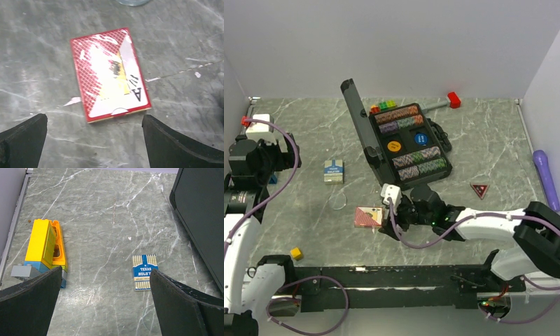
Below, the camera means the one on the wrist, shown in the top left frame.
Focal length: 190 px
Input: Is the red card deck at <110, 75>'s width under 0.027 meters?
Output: no
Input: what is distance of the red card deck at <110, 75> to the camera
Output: 0.195 meters
